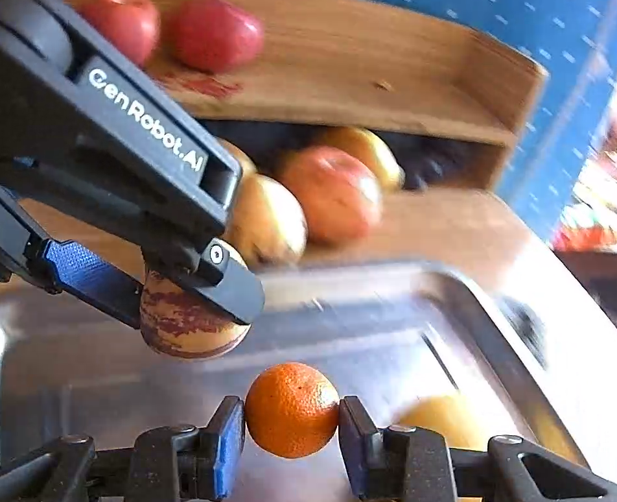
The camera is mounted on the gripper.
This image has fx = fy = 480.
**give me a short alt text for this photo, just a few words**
robot grippers handling fruit near a shelf

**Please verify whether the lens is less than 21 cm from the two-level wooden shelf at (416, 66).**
no

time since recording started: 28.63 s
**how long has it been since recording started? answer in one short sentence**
it's been 28.63 s since recording started.

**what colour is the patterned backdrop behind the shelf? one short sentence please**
the backdrop is blue with small pale marks.

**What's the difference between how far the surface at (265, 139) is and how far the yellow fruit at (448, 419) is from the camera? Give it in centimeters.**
approximately 19 cm

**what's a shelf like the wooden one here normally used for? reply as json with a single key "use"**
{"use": "storing or displaying things"}

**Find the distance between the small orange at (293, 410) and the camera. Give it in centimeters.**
approximately 12 cm

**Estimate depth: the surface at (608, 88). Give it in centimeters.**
approximately 46 cm

